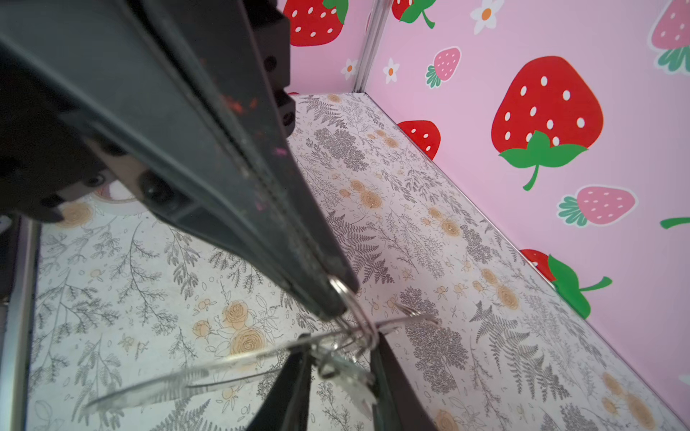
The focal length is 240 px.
Find which of the point at (611, 336) and the point at (118, 286) lies farther from the camera. Tell me briefly.
It's the point at (611, 336).
I'd like the distance from the camera to the point at (527, 293). Tell me briefly.
Estimated at 44.5 centimetres.
Which is at a greater distance from the camera, the point at (478, 42) or the point at (99, 286)? Tell me briefly.
The point at (478, 42) is deeper.
Is the separation between the point at (561, 321) and the camera under 20 centimetres?
No
How far does the camera sit from the point at (115, 328)? Tell me briefly.
26.6 centimetres from the camera.
